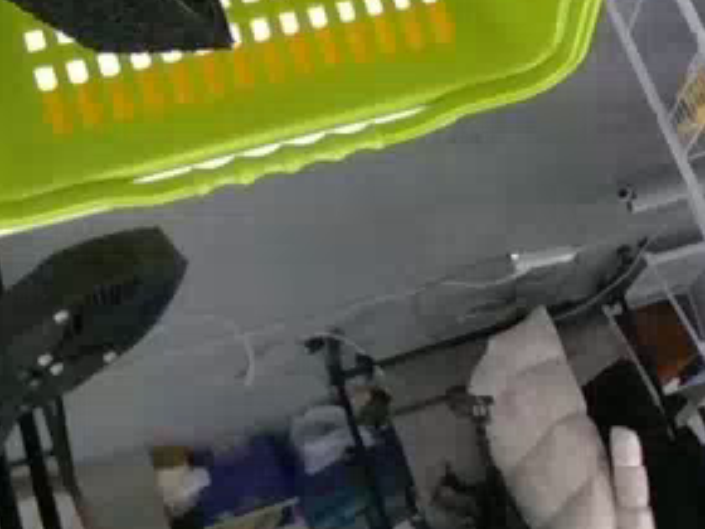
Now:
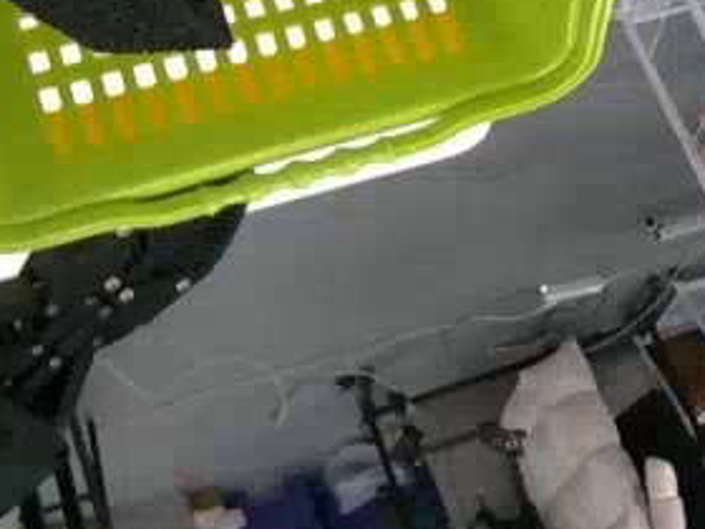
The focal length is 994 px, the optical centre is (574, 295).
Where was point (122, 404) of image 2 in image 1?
hidden
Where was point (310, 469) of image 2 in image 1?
[277, 429]
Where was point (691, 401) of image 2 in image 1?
[657, 372]
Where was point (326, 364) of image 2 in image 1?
[295, 325]
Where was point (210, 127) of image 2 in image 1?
[203, 110]
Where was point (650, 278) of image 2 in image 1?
[621, 248]
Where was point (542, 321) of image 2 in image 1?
[512, 288]
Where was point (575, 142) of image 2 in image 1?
[550, 111]
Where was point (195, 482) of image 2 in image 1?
[159, 440]
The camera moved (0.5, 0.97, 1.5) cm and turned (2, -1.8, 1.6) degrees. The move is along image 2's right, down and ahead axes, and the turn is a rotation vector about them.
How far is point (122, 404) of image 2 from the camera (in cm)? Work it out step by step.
Same point in image 1: hidden, so can't triangulate
Estimated depth ≈ 290.1 cm
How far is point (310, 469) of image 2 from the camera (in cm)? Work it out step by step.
Same point in image 1: (277, 429)
Lens distortion: small
With the camera's turn undone = (277, 429) rotated by (-2, 1.8, -1.6) degrees = (314, 471)
Parallax in x = 314 - 310 = 4 px, too small to triangulate
Estimated depth ≈ 407.7 cm
